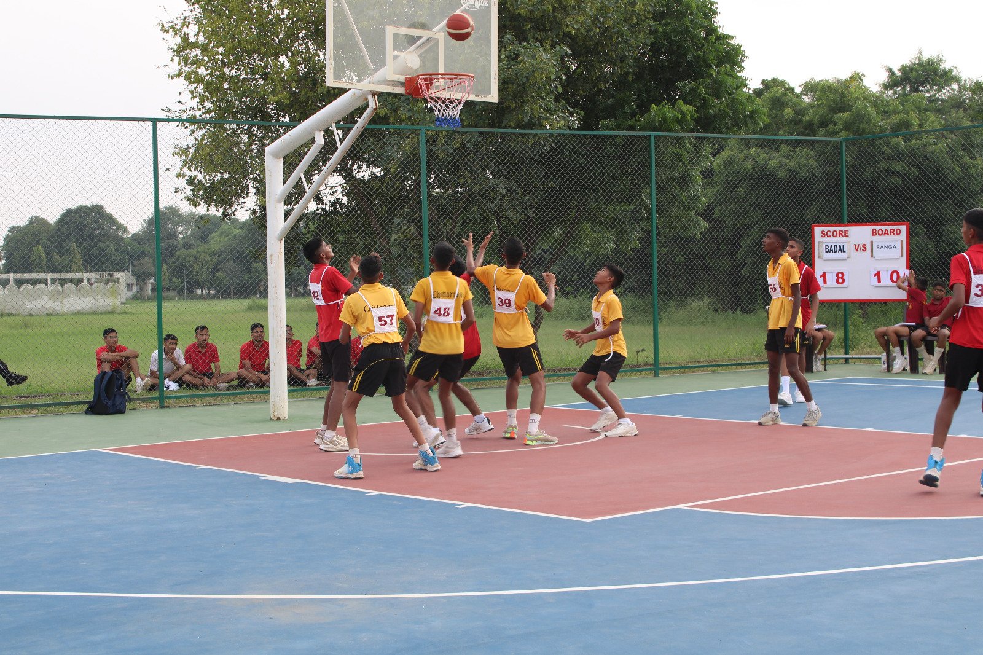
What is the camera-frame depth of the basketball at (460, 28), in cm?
1167.2
